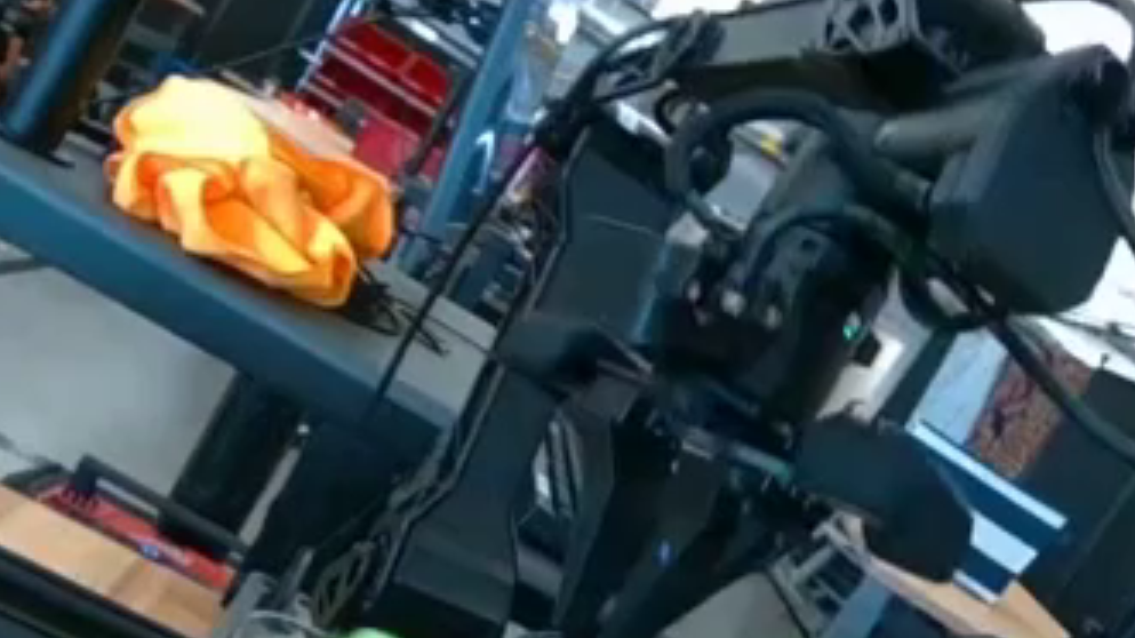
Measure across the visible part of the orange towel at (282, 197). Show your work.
Actual span ≈ 24.7 cm
Edges: (113, 128), (389, 241)
Apparent span = √((389 − 113)² + (241 − 128)²) = 298 px
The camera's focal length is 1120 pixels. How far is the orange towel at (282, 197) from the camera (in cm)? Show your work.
Depth = focal length × actual span / apparent span = 1120 × 24.7 / 298 = 92.8 cm
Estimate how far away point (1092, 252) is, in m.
0.334
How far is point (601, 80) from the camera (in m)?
0.578
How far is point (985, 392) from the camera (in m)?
4.658
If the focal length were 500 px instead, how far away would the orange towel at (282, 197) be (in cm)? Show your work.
Depth = focal length × actual span / apparent span = 500 × 24.7 / 298 = 41.4 cm
